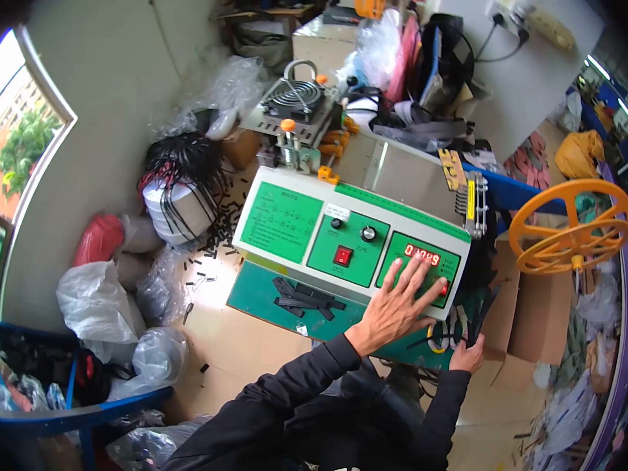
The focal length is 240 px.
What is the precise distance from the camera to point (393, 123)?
53.4 cm

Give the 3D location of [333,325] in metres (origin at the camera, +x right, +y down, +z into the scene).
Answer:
(0.041, 0.188, 0.479)

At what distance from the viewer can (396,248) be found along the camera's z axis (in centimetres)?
37.9

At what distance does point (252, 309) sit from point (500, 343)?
0.814 meters

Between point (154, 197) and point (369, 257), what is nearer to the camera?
point (369, 257)

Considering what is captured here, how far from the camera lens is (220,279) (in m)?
1.183

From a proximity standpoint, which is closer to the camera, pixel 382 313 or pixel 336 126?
pixel 382 313

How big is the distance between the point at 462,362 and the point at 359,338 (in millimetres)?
267

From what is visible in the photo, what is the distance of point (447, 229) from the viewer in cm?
37.1

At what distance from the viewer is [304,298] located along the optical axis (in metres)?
0.492

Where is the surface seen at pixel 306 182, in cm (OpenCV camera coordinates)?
(-1.3, -9.0, 40.4)

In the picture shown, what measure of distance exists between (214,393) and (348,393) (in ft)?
2.718

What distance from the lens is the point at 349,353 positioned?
1.131 feet

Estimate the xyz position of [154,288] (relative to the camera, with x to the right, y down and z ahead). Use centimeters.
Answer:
(-84.1, 27.3, 104.9)

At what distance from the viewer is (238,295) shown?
19.49 inches

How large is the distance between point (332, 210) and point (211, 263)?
1031 mm

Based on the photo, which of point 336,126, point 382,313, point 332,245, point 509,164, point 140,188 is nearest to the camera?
point 382,313

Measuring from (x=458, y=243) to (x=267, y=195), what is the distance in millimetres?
341

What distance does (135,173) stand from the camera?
3.287 ft

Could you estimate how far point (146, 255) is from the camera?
1.103 m

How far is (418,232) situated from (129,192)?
1.310 m

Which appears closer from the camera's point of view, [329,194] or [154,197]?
[329,194]

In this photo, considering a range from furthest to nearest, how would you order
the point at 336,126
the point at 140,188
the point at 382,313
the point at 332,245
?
the point at 140,188
the point at 336,126
the point at 332,245
the point at 382,313
